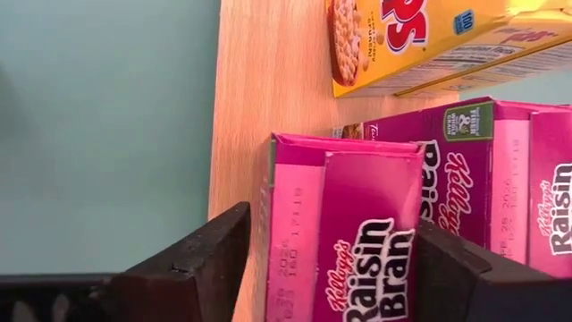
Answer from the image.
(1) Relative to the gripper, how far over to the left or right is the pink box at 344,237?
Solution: Right: 0.005 m.
